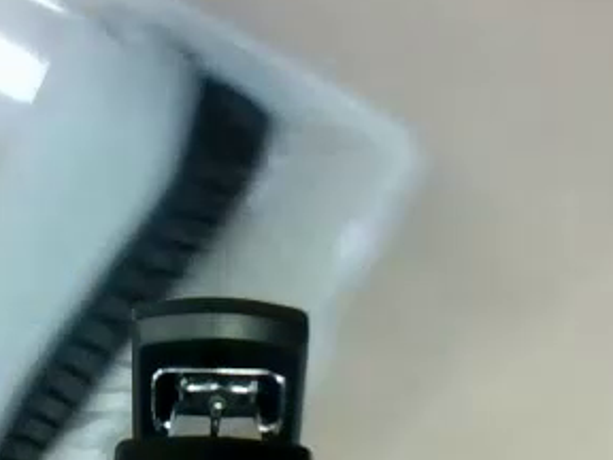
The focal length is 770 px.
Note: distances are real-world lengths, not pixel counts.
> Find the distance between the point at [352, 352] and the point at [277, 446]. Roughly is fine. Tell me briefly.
My estimate is 8 inches.
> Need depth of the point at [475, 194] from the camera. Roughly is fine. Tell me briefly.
The point at [475, 194] sits about 12 inches away.
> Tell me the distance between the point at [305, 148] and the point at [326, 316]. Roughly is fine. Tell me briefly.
Straight line: 3 inches.
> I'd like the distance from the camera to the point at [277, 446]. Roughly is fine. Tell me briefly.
Roughly 4 inches from the viewpoint.
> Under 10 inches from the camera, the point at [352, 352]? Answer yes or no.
No
